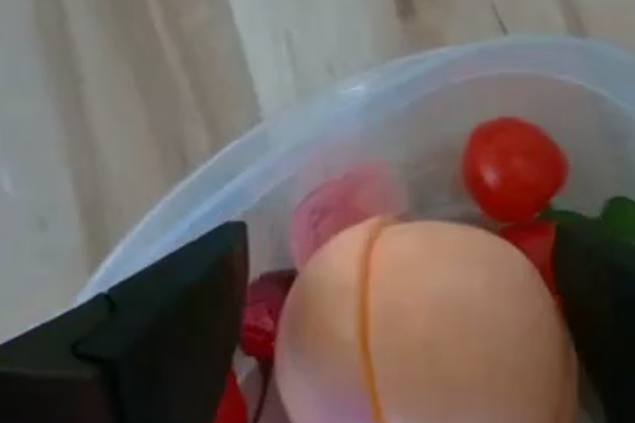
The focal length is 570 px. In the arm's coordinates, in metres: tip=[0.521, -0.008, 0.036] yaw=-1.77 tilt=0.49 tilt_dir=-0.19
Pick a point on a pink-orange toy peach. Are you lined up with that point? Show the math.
Pink-orange toy peach: at (425, 357)
Where the gripper would land: (415, 254)
Error right in the image ≈ 0.000 m
Error up in the image ≈ -0.015 m
Image right, in the arm's axes = (cos(yaw), sin(yaw)) = (cos(-1.77), sin(-1.77)) = (-0.198, -0.980)
Image up, in the arm's axes = (-sin(yaw), cos(yaw)) = (0.980, -0.198)
Move = error right × image right + error up × image up = 0.000 × (-0.198, -0.980) + (-0.015) × (0.980, -0.198) = (-0.015, 0.003) m
New position = tip + move = (0.521, -0.008) + (-0.015, 0.003) = (0.506, -0.005) m
Distance to move = √((-0.015)² + 0.003²) = 0.015 m
Lined up (within 0.02 m)? 0.015 < 0.02, so yes
